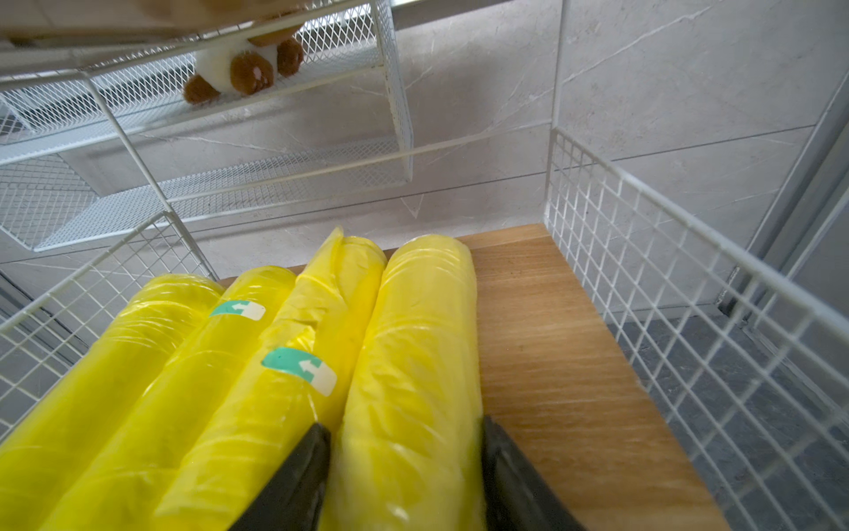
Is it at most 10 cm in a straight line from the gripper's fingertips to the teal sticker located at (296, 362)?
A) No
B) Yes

B)

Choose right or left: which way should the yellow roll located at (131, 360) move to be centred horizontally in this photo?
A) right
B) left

A)

